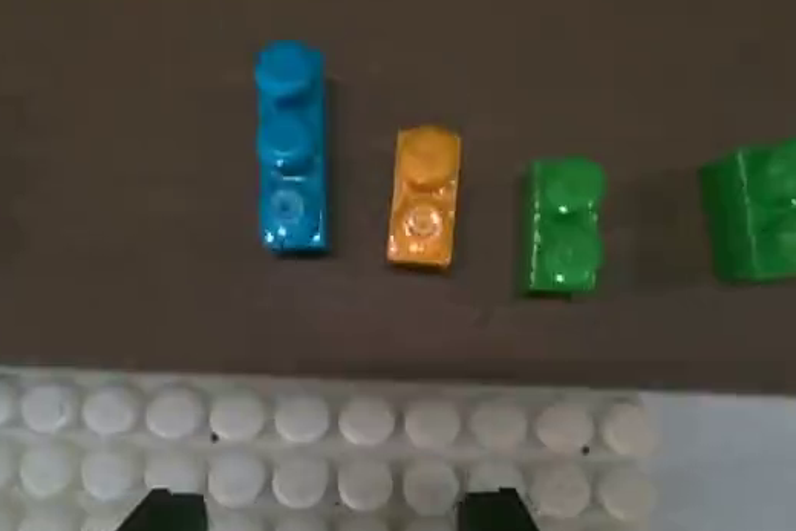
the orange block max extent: 6.4 centimetres
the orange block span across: 3.0 centimetres
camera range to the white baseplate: 28.8 centimetres
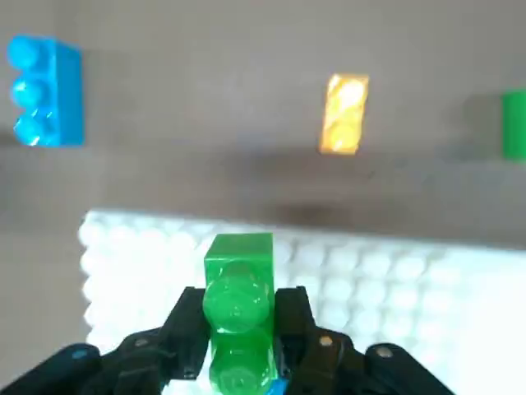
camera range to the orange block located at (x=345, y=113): 26.0 centimetres
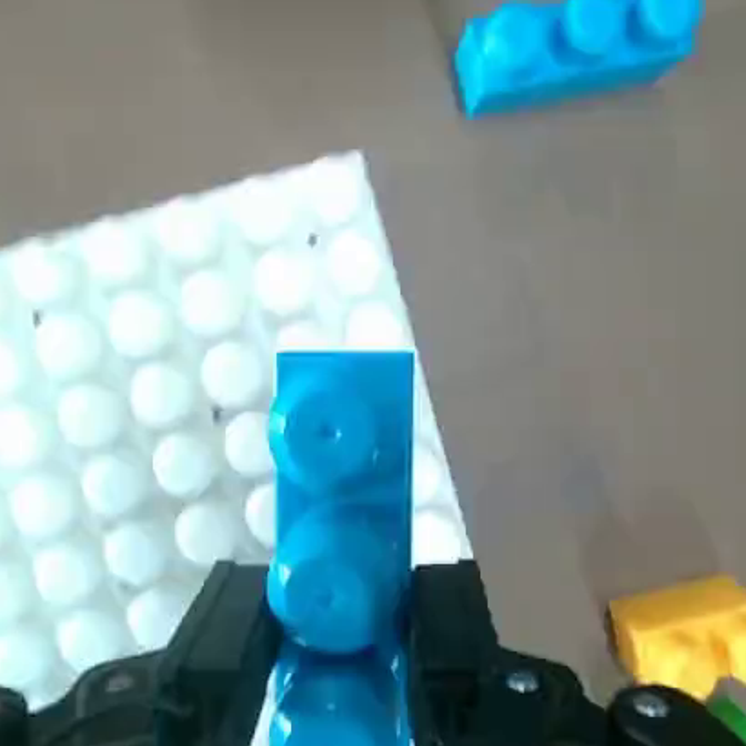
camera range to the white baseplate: 29.7 centimetres
